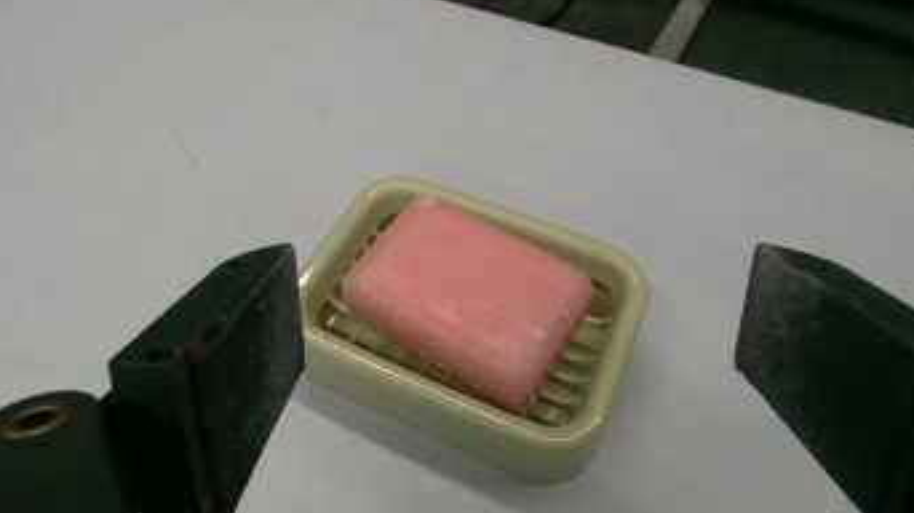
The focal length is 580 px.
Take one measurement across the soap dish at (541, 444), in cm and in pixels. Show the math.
Physical span ~ 9.0 cm
Edges: (425, 431), (502, 209)
Span in the image = sqrt((502 - 425)**2 + (431 - 209)**2) = 235 px
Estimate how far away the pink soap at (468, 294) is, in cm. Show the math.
Physical span ~ 7.4 cm
Edges: (378, 240), (559, 349)
Span in the image = sqrt((559 - 378)**2 + (349 - 240)**2) = 211 px
Distance = focal length * physical span / span in the image = 580 * 7.4 / 211 = 20.3 cm
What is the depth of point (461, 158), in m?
0.295
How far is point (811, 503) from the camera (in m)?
0.198
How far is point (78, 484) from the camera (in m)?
0.053
